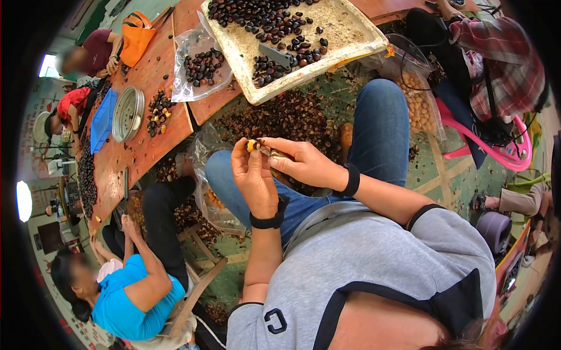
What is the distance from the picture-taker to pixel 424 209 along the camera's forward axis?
0.876 feet

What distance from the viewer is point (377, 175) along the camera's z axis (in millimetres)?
390

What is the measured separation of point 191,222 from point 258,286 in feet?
2.661

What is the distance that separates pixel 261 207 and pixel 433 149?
0.931m

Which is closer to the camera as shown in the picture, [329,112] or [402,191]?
[402,191]

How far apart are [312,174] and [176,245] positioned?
622 millimetres

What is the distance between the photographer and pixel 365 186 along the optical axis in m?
0.301

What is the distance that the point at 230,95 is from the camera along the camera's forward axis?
473 millimetres

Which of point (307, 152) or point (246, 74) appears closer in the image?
point (307, 152)

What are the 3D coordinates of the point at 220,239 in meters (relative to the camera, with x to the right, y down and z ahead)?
(-0.414, 0.361, 0.930)

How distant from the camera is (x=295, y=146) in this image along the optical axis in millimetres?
285

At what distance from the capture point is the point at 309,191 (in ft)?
2.649

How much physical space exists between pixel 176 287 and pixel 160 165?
799mm

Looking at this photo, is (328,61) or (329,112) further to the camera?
(329,112)

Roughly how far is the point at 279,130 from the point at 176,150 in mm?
671

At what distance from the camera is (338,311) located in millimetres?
169

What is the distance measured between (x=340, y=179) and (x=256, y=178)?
13.8 centimetres

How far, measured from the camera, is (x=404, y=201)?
0.293m

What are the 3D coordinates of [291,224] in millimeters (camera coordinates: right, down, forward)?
(-2, 123, 454)

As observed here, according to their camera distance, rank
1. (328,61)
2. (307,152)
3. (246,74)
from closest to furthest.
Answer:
(307,152) < (328,61) < (246,74)

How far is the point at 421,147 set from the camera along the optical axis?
741 millimetres

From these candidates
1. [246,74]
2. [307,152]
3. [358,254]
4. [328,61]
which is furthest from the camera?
[246,74]

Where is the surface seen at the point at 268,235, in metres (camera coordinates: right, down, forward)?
(-0.047, 0.113, 0.331)
